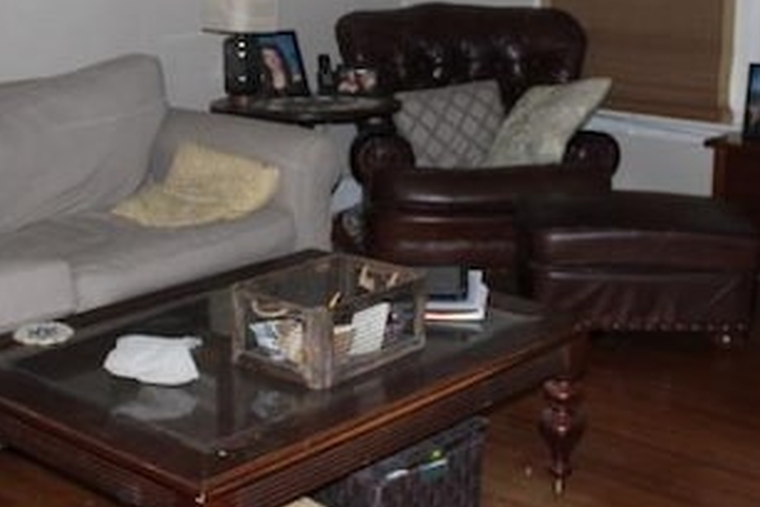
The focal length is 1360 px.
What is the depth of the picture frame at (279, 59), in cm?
559.4
